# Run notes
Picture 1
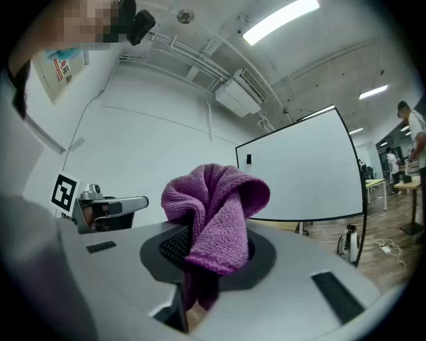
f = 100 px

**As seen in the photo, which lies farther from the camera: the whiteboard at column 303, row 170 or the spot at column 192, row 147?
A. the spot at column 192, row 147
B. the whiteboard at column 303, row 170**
A

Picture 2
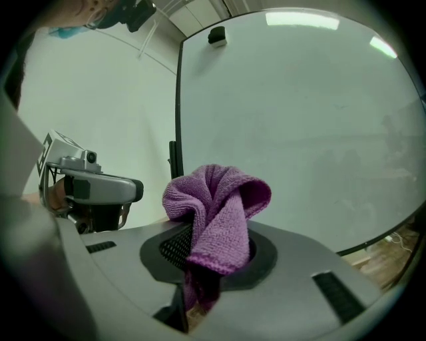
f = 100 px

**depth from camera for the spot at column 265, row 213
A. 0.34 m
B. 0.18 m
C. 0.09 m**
B

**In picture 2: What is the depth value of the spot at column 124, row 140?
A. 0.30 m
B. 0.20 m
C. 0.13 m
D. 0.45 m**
D

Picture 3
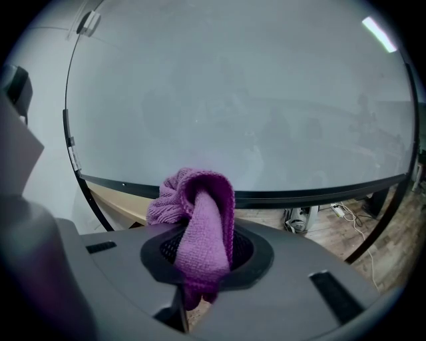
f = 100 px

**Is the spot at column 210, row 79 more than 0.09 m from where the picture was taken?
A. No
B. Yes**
B

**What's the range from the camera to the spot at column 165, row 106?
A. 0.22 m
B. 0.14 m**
A

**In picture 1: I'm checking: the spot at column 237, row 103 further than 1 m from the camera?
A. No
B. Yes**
B

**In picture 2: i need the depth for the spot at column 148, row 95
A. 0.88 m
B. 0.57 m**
B

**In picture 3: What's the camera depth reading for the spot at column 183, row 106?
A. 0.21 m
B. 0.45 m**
A

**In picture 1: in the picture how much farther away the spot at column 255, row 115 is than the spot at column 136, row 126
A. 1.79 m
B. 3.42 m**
A

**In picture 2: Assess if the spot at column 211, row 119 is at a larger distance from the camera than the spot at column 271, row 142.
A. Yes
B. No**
A

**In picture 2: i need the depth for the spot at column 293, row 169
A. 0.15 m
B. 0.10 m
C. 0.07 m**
A

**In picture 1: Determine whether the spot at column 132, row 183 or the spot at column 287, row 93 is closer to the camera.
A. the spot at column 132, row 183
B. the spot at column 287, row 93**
A

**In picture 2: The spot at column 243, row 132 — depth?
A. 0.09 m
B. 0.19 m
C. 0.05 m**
B

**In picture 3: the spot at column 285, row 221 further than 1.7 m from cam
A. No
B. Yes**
A

